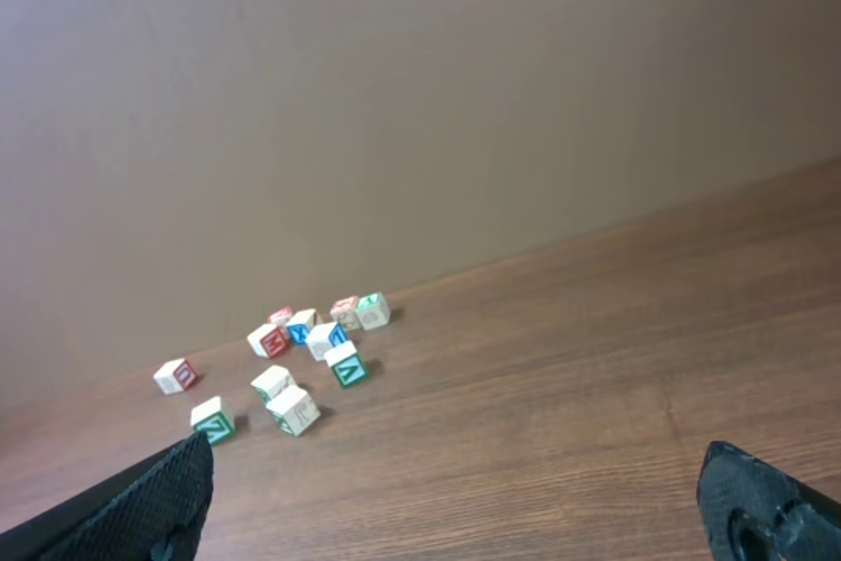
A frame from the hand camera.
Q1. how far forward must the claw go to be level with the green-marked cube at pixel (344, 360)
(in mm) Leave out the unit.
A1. 349

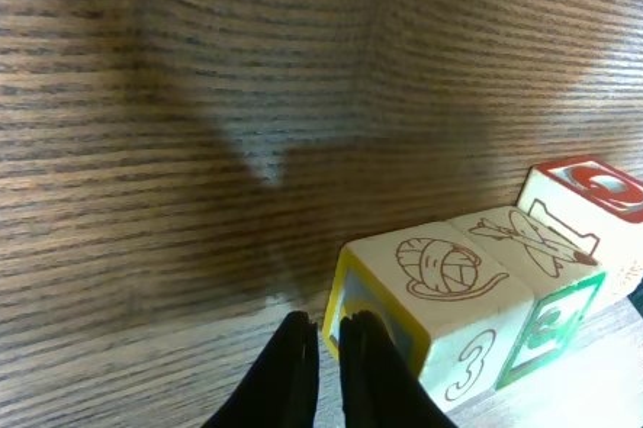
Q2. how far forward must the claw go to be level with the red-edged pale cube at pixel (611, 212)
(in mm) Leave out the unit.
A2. 24

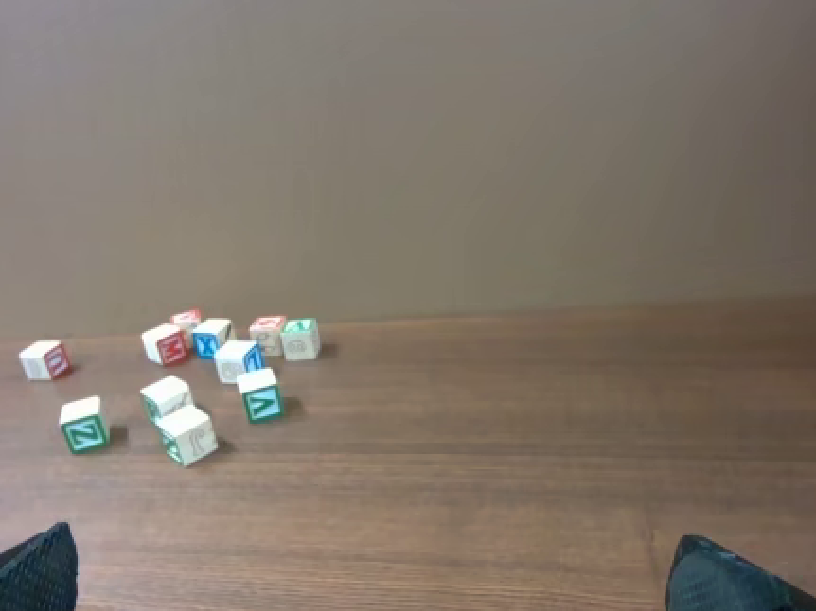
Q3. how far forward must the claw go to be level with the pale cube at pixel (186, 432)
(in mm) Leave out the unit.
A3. 312

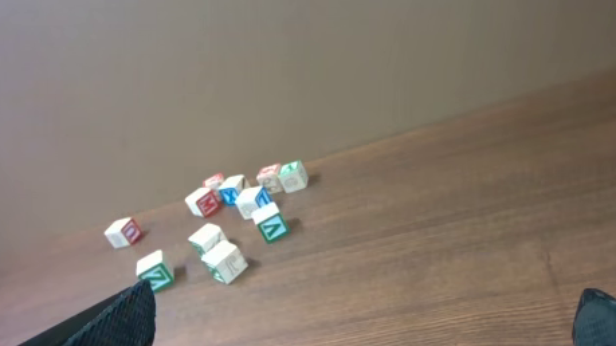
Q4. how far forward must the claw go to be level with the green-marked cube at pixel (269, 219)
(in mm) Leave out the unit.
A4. 350

